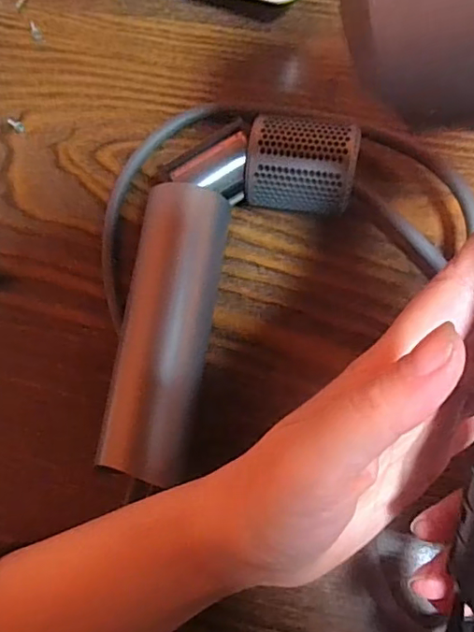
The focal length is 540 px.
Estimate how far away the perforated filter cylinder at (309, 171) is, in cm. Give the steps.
Endpoints: (245, 163), (357, 163)
Real size ≈ 4.9 cm
Size in pixels = 357 − 245 = 112 px
Depth = focal length × real size / size in pixels = 540 × 4.9 / 112 = 23.6 cm
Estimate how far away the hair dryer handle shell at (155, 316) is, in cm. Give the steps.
Endpoints: (195, 185), (136, 479)
Real size ≈ 13.3 cm
Size in pixels = √((195 − 136)² + (479 − 185)²) = 300 px
Depth = focal length × real size / size in pixels = 540 × 13.3 / 300 = 23.9 cm
